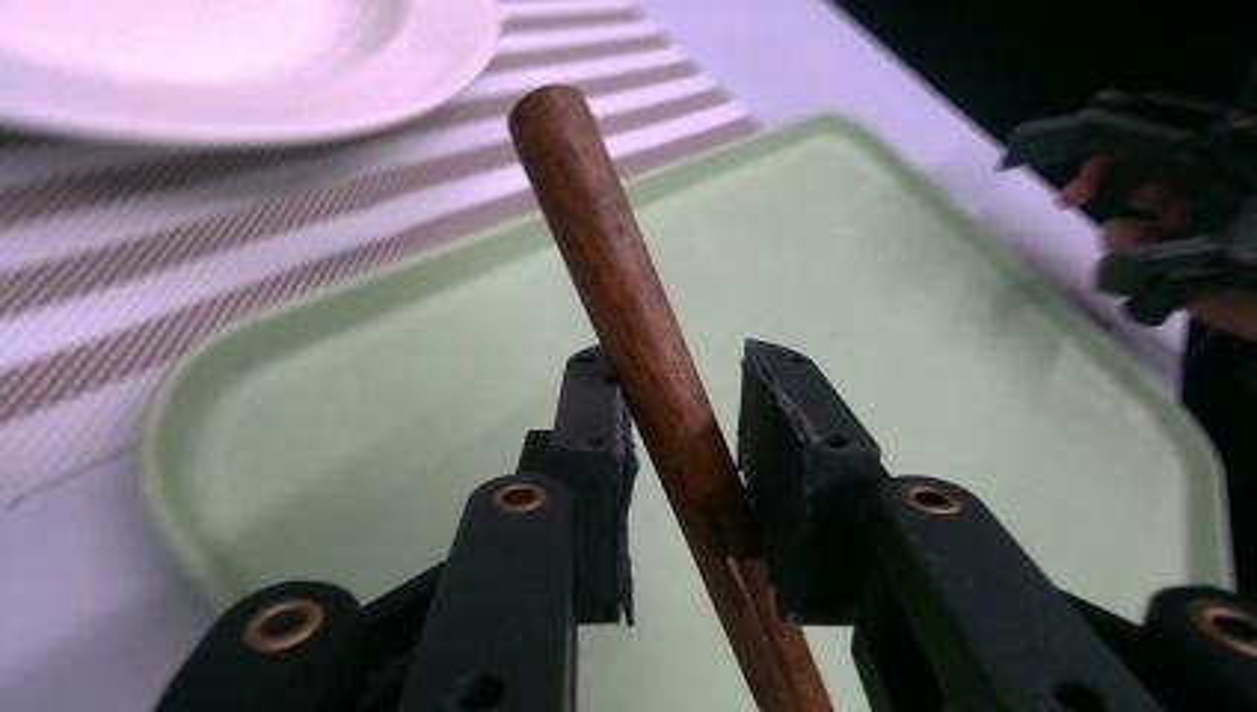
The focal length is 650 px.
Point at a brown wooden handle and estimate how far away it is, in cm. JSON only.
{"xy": [564, 158], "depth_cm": 8.4}
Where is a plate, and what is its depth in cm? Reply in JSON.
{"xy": [173, 51], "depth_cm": 17.9}
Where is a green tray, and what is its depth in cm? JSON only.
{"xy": [339, 416], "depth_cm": 14.6}
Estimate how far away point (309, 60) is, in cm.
19.7
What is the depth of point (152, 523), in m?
0.120
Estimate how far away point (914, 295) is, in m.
0.301
